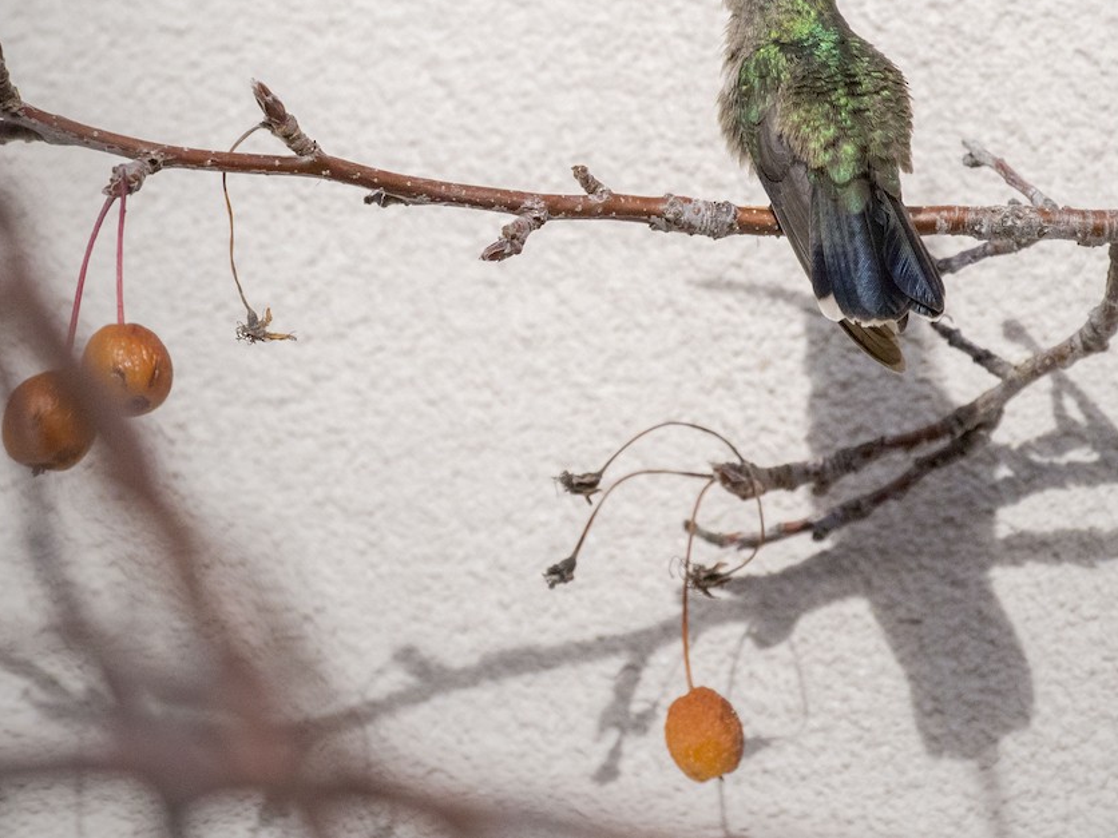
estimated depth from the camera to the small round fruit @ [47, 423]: 268 mm.
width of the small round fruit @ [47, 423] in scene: 13 mm.
